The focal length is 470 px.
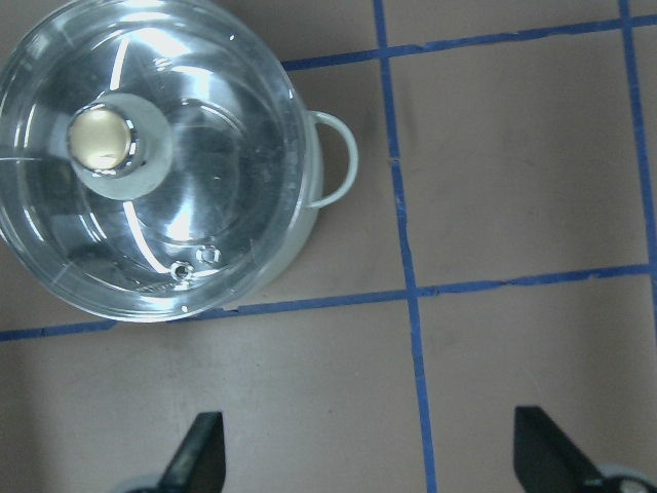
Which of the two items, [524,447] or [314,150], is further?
[314,150]

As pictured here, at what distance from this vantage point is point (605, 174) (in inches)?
18.28

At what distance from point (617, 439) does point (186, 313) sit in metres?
0.434

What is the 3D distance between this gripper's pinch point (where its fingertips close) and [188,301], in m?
0.220

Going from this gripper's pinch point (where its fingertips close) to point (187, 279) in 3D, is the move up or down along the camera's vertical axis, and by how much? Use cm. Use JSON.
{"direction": "up", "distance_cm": 3.0}

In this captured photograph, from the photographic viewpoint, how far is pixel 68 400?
491 millimetres

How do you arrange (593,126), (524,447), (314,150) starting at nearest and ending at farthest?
(524,447), (314,150), (593,126)

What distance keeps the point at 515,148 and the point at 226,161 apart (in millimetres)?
279

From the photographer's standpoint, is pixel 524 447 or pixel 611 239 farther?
pixel 611 239

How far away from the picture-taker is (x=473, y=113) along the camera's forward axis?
0.468m

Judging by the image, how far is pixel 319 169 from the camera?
0.355m

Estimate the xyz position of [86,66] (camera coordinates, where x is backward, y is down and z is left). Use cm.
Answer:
(-36.1, -13.5, 18.9)

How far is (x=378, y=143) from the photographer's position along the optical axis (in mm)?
473

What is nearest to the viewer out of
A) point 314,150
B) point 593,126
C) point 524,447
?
point 524,447

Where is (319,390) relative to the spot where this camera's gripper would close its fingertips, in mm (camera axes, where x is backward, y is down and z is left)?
(-321, 89, 26)

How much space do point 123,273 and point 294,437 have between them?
23.8 cm

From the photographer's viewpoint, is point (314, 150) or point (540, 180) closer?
point (314, 150)

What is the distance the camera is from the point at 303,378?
481 millimetres

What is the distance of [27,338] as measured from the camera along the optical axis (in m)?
0.492

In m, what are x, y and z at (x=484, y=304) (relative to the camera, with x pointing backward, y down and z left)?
(-0.472, 0.061, -0.148)

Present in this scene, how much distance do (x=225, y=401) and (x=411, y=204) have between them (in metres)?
0.274

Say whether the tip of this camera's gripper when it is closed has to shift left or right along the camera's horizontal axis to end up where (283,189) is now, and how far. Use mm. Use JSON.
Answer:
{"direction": "left", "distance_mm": 48}

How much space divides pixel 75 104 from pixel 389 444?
0.420 metres

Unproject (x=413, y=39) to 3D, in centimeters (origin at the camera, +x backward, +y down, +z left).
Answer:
(-46.9, -20.2, -7.7)

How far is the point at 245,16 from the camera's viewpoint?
0.474m

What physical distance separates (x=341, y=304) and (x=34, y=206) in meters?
0.277

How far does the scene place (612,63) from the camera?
0.461 metres
